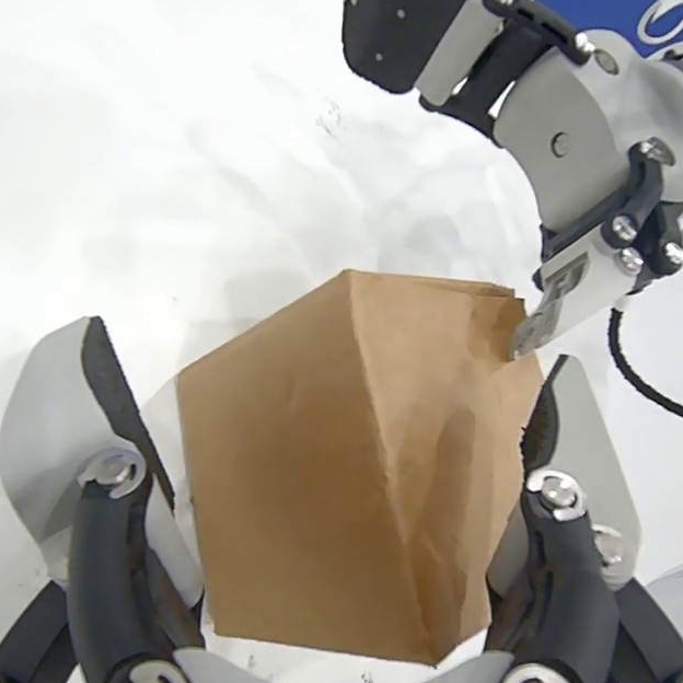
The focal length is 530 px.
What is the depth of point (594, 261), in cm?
14.8
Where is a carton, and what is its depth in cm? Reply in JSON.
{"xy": [338, 513], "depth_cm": 11.1}
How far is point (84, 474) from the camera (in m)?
0.08
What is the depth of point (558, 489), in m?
0.09
